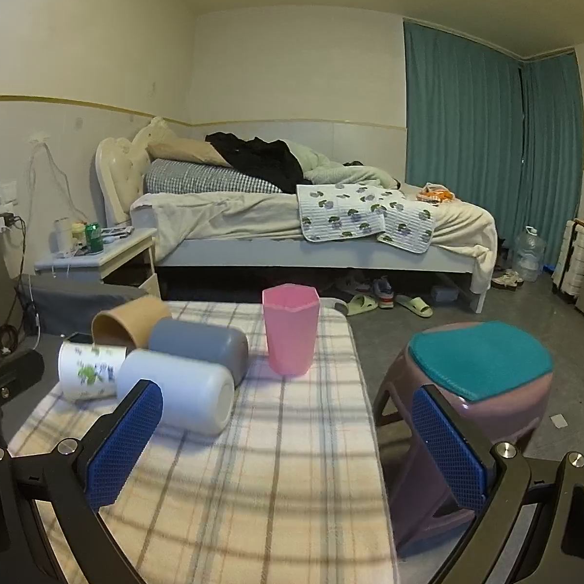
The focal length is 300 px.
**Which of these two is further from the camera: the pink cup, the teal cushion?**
Between the pink cup and the teal cushion, the greater distance from the camera belongs to the teal cushion.

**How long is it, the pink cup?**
At its longest, the pink cup measures roughly 11.0 centimetres.

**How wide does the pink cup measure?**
In reality, the pink cup is 5.7 centimetres wide.

